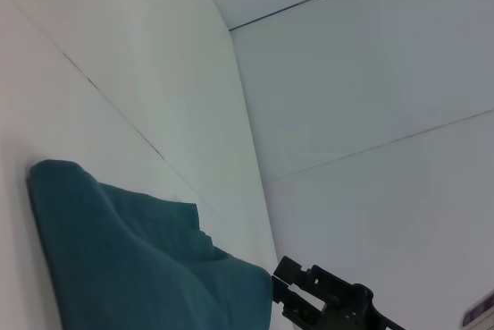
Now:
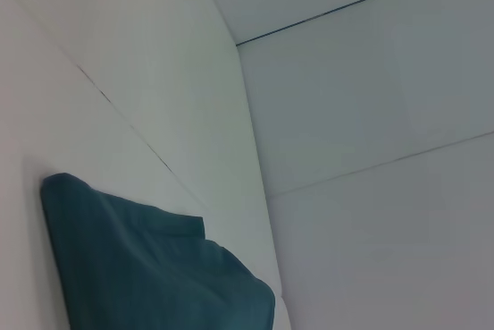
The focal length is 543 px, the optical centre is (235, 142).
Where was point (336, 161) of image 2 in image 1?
[331, 145]
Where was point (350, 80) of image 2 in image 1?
[344, 63]
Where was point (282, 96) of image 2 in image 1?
[276, 81]
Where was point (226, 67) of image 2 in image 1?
[218, 53]
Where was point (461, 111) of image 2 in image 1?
[455, 91]
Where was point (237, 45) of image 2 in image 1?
[230, 30]
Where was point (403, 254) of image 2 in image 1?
[400, 236]
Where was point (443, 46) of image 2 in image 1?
[436, 27]
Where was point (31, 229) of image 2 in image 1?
[17, 219]
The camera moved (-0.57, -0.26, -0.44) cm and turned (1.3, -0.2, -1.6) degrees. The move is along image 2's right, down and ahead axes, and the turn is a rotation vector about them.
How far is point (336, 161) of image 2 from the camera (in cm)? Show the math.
Match in image 1: (331, 145)
Lens distortion: small
Corrected for the turn = (331, 145) rotated by (-1.3, 0.2, 1.6) degrees = (333, 160)
Disparity in x = 333 - 336 = -3 px, too small to triangulate
Depth by eye ~ 100.3 cm
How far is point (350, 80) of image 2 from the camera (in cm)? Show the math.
Match in image 1: (344, 63)
Lens distortion: small
Corrected for the turn = (344, 63) rotated by (-1.3, 0.2, 1.6) degrees = (348, 79)
Disparity in x = 348 - 350 = -2 px, too small to triangulate
Depth by eye ~ 108.3 cm
